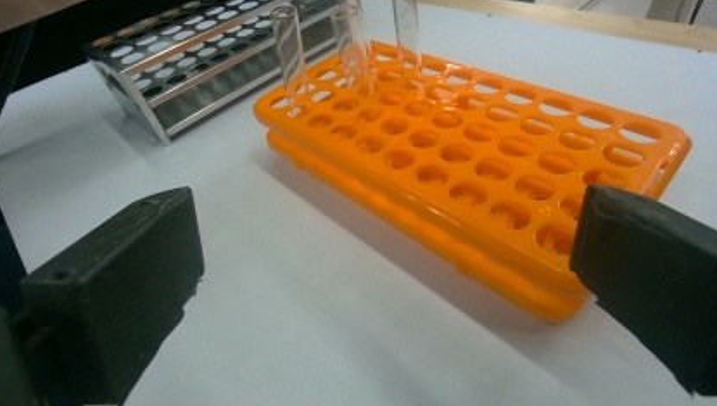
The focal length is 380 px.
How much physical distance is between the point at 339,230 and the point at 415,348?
90 millimetres

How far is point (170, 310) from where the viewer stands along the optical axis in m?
0.073

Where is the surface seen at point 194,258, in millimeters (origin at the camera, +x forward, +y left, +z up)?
(82, 36, -12)

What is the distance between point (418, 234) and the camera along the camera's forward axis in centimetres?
20.3

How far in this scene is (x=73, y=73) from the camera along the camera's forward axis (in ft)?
1.608

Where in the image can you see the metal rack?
(201, 54)

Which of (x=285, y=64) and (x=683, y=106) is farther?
(x=683, y=106)

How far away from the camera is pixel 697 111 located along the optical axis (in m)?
0.272

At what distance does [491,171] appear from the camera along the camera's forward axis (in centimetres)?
19.7

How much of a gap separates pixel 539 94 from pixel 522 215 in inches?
3.90

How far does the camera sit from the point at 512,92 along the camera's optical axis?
242 mm

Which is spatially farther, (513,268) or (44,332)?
(513,268)

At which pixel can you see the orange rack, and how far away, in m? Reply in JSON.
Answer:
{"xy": [477, 158], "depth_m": 0.200}

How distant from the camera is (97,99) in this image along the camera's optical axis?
1.401ft

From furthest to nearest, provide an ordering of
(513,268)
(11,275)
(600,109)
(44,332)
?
(11,275)
(600,109)
(513,268)
(44,332)

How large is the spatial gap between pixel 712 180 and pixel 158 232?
300 mm

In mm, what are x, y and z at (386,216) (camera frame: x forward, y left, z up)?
(218, -16, -8)

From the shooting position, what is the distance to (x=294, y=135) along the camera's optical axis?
0.248 meters
